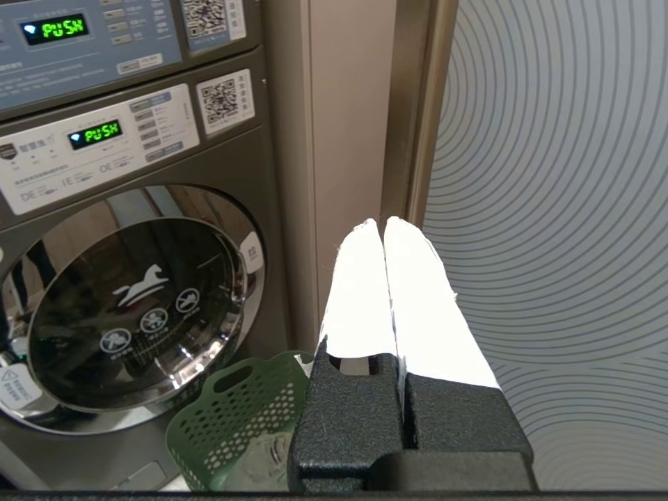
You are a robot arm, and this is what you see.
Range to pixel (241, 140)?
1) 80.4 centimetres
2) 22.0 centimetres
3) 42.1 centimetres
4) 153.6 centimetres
1
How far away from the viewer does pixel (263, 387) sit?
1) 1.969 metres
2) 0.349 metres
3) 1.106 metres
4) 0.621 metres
3
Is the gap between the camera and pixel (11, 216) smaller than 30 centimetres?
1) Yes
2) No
2
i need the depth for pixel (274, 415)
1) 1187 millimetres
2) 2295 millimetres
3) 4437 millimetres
1
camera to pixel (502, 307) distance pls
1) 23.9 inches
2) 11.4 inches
1
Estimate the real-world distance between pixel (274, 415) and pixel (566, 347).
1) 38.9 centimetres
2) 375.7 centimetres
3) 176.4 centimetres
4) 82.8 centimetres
4
